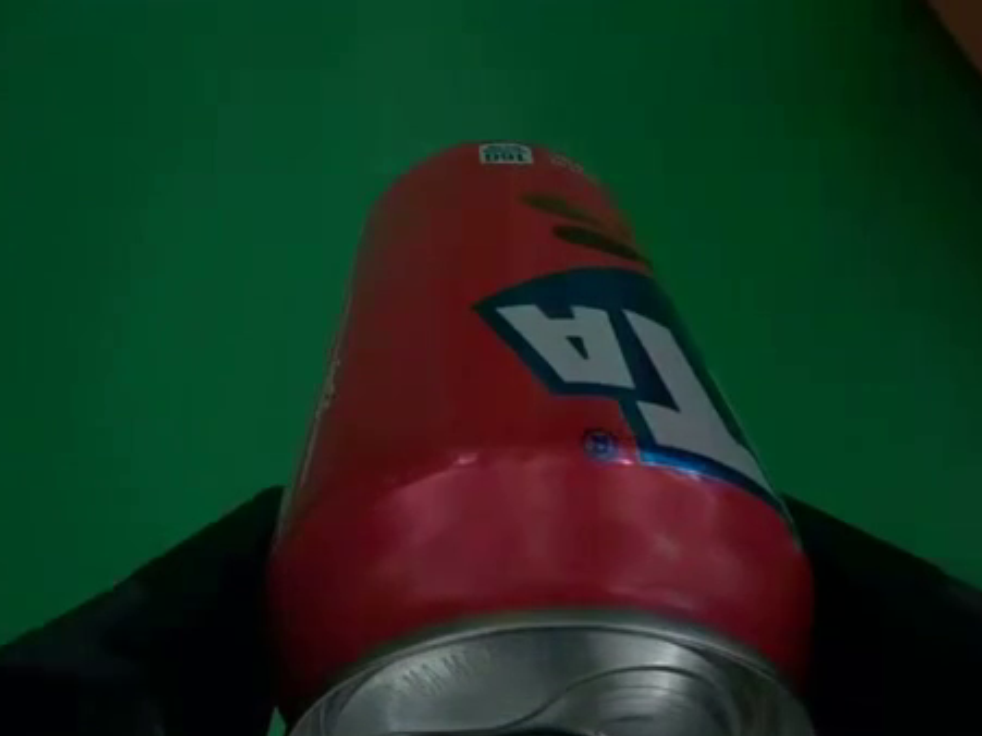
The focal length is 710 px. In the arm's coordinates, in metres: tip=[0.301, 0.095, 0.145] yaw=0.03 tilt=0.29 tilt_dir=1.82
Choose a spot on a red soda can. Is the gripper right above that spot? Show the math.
Red soda can: pixel (547, 414)
Spot straight below the gripper: (500, 513)
Error right in the image: about 0.004 m
Error up in the image: about 0.019 m
Image right, in the arm's axes = (cos(yaw), sin(yaw)) = (cos(0.03), sin(0.03)) = (1.000, 0.030)
Image up, in the arm's axes = (-sin(yaw), cos(yaw)) = (-0.030, 1.000)
Move = error right * image right + error up * image up = 0.004 * (1.000, 0.030) + 0.019 * (-0.030, 1.000) = (0.003, 0.019) m
Target = tip + move = (0.301, 0.095) + (0.003, 0.019) = (0.304, 0.114) m
Distance to move = sqrt(0.003^2 + 0.019^2) = 0.019 m
Lined up (within 0.02 m)? 0.019 < 0.02, so yes
